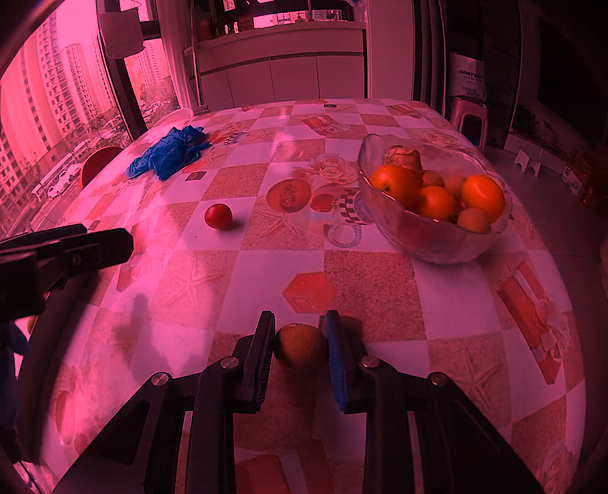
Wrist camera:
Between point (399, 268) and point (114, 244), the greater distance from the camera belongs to point (399, 268).
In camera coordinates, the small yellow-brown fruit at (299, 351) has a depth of 0.101m.
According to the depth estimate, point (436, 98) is 0.965m from the camera.
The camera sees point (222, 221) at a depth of 0.183m.
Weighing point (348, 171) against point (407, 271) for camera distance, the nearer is point (407, 271).
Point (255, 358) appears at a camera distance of 0.082m.
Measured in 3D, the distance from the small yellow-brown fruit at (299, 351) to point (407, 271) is 0.095m.
